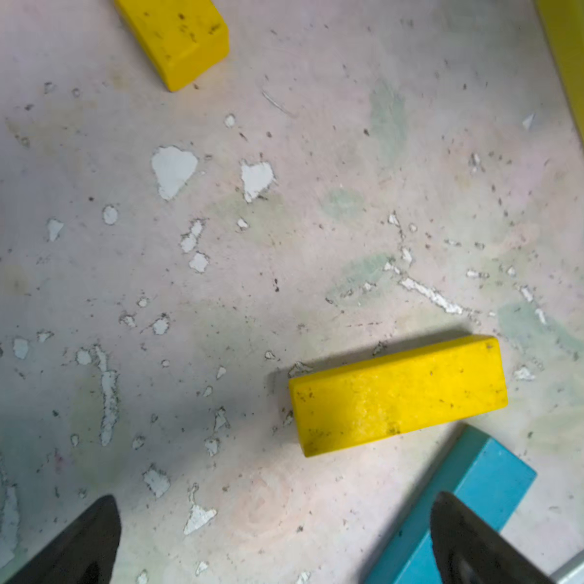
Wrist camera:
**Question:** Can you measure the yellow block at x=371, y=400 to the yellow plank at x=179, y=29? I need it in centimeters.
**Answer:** 15.0

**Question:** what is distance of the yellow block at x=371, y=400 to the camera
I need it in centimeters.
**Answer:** 13.3

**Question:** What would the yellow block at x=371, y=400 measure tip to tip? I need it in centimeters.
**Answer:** 9.0

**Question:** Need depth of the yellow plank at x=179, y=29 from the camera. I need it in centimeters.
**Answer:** 12.0

